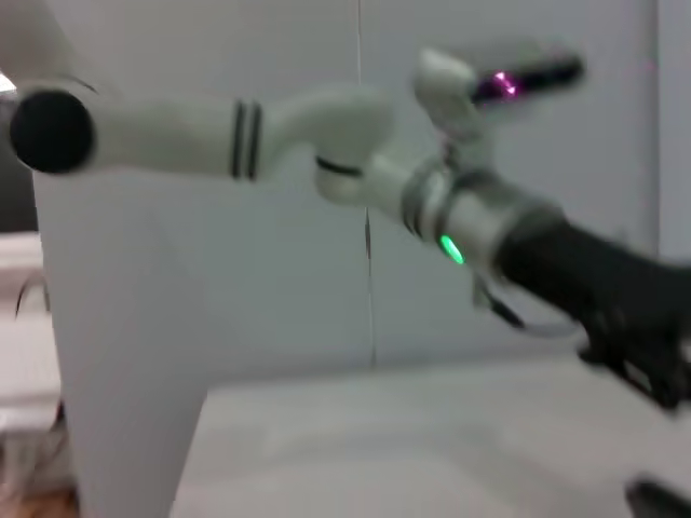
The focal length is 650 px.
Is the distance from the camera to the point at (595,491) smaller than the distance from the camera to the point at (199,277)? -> Yep.
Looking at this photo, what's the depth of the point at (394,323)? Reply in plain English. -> The distance from the camera to the point at (394,323) comes out to 822 millimeters.
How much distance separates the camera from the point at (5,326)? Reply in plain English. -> The estimated depth of the point at (5,326) from the camera is 1101 millimeters.
